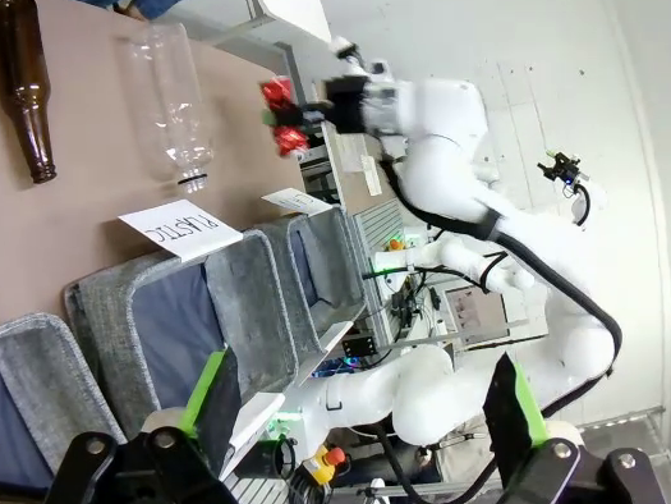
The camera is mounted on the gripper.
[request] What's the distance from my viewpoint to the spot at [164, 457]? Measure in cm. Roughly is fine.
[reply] Somewhere near 9 centimeters.
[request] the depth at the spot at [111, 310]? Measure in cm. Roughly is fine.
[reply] Close to 37 centimeters.
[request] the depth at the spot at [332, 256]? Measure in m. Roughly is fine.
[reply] Roughly 0.93 meters.
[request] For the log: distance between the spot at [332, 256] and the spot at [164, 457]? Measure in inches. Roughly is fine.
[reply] Around 33 inches, point to point.
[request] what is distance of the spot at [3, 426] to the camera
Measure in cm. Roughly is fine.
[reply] It's about 28 centimeters away.
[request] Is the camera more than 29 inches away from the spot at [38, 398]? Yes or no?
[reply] No.
